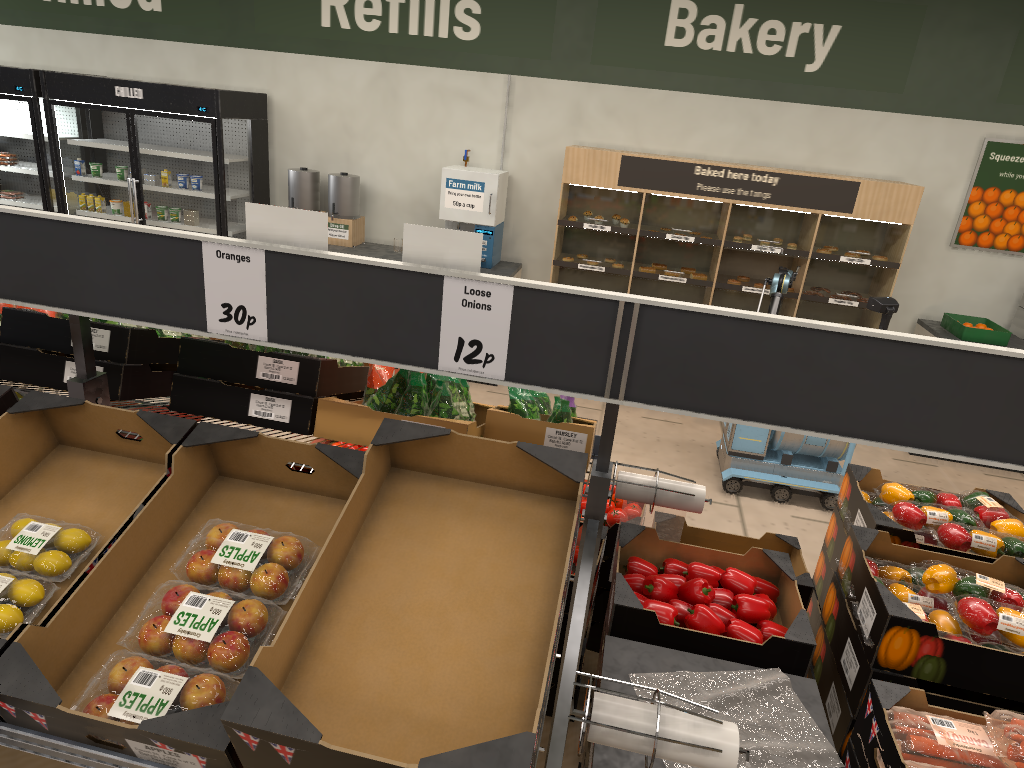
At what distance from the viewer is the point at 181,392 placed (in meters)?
1.858

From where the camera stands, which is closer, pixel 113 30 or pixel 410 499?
pixel 410 499

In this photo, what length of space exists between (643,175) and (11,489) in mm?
4288

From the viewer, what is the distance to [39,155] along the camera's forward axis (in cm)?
552.6

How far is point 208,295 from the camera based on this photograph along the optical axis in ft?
5.126

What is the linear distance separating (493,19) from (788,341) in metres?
4.710

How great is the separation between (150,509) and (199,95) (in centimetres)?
473.1

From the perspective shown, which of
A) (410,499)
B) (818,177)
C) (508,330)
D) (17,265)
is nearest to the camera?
(410,499)

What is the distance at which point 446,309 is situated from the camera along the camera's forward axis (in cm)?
146.5

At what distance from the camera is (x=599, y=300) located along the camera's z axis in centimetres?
139.7

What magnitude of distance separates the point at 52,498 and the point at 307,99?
4.935 m

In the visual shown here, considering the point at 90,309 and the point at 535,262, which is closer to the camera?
the point at 90,309

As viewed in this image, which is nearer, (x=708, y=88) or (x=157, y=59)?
(x=708, y=88)

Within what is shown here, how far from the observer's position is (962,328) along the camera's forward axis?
481.9cm

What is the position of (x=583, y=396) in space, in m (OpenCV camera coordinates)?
(0.151, 0.026, 1.467)

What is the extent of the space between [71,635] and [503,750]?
31.94 inches

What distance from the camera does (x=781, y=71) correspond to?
495.2cm

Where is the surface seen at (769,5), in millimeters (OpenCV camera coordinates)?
(1788, -2628, 4830)

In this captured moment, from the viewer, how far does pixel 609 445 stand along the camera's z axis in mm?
1496

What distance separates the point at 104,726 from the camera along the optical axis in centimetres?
100.7

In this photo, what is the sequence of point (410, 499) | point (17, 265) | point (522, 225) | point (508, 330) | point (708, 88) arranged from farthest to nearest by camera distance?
1. point (522, 225)
2. point (708, 88)
3. point (17, 265)
4. point (508, 330)
5. point (410, 499)

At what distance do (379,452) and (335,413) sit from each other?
1.638 ft

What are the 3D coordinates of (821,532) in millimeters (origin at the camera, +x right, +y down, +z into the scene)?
(1758, 843, 3950)
